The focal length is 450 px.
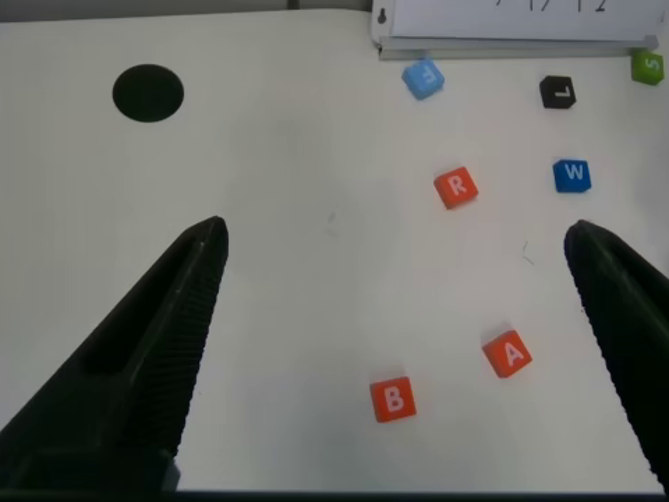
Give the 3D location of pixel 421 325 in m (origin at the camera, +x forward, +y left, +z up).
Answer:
(0.381, -0.075, -0.064)

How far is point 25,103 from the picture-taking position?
0.384m

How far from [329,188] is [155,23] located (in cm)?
22.3

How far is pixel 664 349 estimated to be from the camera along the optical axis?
79 millimetres

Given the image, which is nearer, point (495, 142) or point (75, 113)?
point (75, 113)

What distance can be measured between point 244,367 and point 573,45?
46.9 centimetres

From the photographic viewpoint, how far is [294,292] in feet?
1.225

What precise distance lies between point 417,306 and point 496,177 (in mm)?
154

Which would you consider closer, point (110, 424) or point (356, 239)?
point (110, 424)

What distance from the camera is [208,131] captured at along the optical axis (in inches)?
15.75

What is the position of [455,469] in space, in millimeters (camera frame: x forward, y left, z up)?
(353, -97, -174)

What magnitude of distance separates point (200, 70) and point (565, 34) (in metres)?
0.374

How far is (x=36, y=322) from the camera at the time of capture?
1.119 feet

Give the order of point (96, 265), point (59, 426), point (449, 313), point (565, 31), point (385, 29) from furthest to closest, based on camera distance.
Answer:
point (565, 31)
point (385, 29)
point (449, 313)
point (96, 265)
point (59, 426)

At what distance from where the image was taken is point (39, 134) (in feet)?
1.244

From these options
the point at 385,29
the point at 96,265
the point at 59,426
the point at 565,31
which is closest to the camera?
the point at 59,426

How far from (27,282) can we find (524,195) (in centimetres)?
43.2

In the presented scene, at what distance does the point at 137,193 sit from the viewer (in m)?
0.377

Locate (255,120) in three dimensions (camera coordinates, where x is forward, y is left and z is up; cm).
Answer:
(40.9, 7.0, 11.8)

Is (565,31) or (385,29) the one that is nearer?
(385,29)

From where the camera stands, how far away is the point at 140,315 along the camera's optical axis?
0.284 feet

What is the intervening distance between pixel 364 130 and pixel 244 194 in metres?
0.128

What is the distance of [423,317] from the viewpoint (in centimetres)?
38.3
